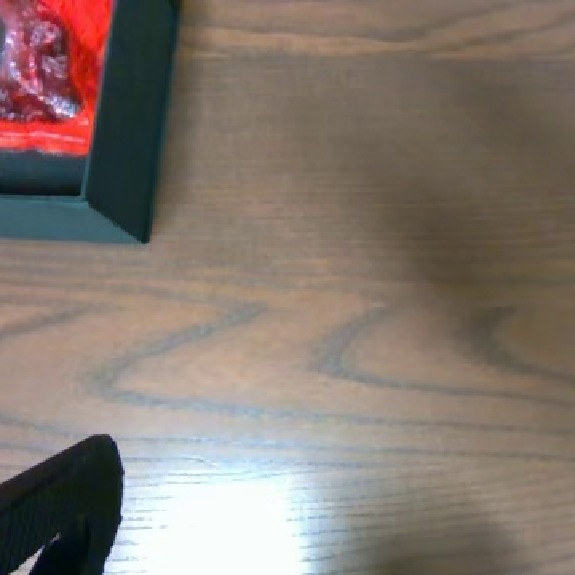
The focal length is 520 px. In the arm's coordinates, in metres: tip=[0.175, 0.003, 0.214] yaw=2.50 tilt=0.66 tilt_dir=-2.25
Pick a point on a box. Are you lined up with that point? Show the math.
Box: pixel (2, 198)
Going straight down, the gripper lands at: (354, 428)
Gap right in the picture ≈ -0.177 m
Gap up in the picture ≈ 0.111 m
Picture right, in the arm's axes = (cos(yaw), sin(yaw)) = (cos(2.50), sin(2.50)) = (-0.801, 0.598)
Picture up, in the arm's axes = (-sin(yaw), cos(yaw)) = (-0.598, -0.801)
Move = gap right · picture right + gap up · picture up = -0.177 · (-0.801, 0.598) + 0.111 · (-0.598, -0.801) = (0.075, -0.195) m
Target = tip + move = (0.175, 0.003) + (0.075, -0.195) = (0.250, -0.192) m
Length of the move = √(0.075² + (-0.195)²) = 0.209 m
Lined up (within 0.02 m)? 0.209 ≥ 0.02, so no
